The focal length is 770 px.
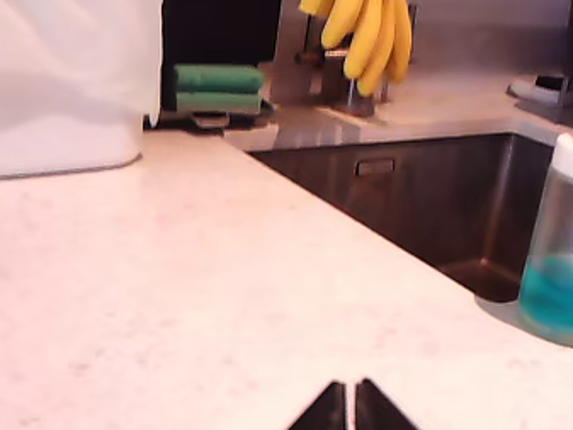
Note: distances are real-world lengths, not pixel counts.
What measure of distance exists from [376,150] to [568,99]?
289mm

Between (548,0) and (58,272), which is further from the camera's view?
(548,0)

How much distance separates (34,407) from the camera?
1.136ft

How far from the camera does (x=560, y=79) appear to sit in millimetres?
1128

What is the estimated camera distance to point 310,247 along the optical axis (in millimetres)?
546

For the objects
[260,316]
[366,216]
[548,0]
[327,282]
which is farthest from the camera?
[548,0]

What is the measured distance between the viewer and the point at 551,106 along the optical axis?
1077mm

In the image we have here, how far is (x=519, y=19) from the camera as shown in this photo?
112.3 cm

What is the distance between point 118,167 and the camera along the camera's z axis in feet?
2.201

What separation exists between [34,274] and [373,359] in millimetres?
209

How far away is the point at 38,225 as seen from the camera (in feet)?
1.766

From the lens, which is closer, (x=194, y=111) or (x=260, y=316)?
(x=260, y=316)

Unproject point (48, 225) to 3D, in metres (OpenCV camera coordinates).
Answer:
(-0.163, 0.007, 0.540)

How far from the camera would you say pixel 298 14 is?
3.001ft

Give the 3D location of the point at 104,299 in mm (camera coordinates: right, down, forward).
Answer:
(-103, 49, 444)

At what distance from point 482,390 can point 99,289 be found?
226 mm

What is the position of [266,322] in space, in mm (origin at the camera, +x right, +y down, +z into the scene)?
(-12, 61, 437)

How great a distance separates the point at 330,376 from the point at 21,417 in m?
0.146

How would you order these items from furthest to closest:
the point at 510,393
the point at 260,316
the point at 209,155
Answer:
the point at 209,155, the point at 260,316, the point at 510,393

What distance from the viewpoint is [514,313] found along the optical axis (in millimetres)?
475

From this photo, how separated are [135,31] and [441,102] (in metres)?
0.548

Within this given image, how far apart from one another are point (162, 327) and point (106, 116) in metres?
0.268
